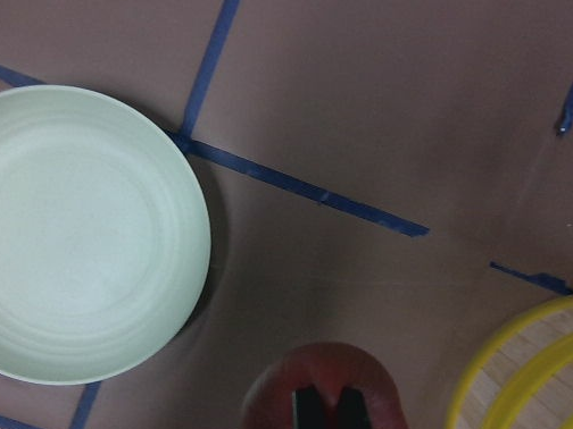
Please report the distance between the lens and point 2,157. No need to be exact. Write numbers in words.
three hundred sixty-one millimetres
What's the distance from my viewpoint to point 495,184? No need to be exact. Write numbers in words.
three hundred eighty-two millimetres
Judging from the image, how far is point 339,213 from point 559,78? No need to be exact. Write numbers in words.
one hundred eighty-two millimetres
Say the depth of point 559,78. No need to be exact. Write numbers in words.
three hundred seventy-seven millimetres
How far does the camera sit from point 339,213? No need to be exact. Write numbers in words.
three hundred eighty millimetres
